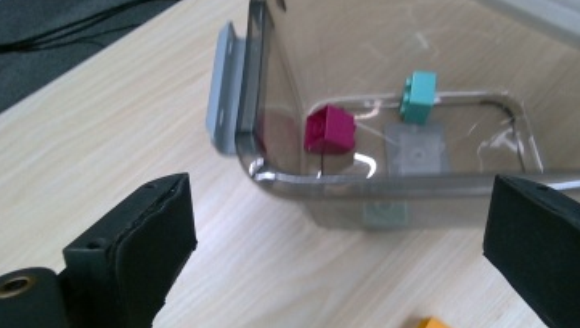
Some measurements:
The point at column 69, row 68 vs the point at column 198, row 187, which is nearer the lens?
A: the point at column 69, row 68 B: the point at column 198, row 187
B
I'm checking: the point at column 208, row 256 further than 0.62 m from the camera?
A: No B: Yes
A
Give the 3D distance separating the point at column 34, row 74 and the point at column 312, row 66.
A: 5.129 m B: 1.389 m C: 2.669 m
B
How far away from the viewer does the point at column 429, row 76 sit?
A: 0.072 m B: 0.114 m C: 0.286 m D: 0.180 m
C
